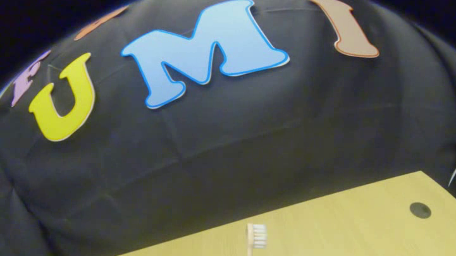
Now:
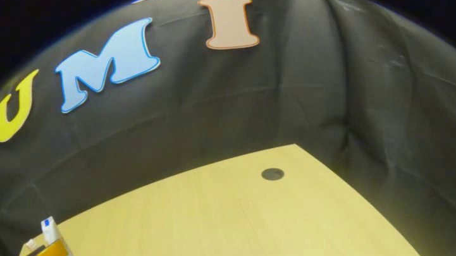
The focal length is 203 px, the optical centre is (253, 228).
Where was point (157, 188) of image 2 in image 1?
[293, 215]
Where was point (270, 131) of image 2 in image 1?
[395, 153]
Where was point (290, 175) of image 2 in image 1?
[436, 212]
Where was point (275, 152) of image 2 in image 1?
[411, 183]
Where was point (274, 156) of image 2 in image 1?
[412, 187]
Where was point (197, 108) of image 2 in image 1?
[332, 121]
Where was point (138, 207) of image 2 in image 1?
[278, 241]
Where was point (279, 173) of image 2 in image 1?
[426, 209]
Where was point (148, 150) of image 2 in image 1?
[274, 167]
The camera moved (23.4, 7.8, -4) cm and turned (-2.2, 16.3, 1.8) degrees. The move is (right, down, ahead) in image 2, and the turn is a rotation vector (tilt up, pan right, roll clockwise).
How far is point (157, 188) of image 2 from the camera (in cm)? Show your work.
Same point in image 1: (293, 215)
Lens distortion: too large to triangulate
Depth by eye ≈ 53.0 cm
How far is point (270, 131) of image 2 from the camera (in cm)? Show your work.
Same point in image 1: (395, 153)
Lens distortion: too large to triangulate
Depth by eye ≈ 63.4 cm
